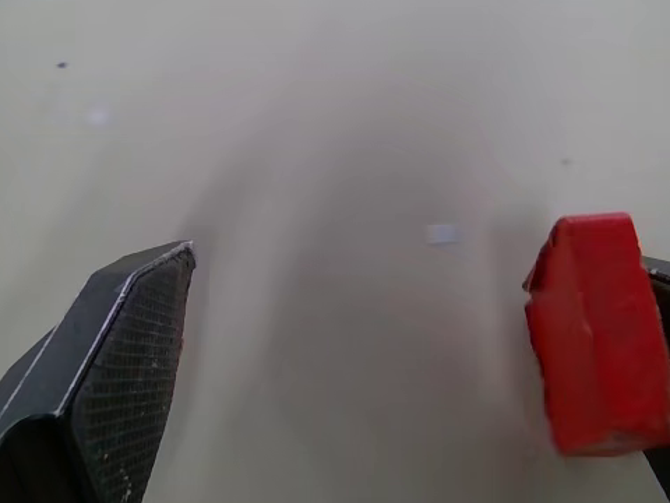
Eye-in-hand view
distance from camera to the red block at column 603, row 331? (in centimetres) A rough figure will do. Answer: roughly 8 centimetres
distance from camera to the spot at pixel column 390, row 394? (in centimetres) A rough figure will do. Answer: roughly 10 centimetres
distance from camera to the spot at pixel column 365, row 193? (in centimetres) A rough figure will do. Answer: roughly 12 centimetres
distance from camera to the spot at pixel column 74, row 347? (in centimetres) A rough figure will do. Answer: roughly 6 centimetres
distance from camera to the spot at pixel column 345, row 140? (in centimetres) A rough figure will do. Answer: roughly 12 centimetres
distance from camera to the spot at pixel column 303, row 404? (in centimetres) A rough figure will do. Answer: roughly 10 centimetres
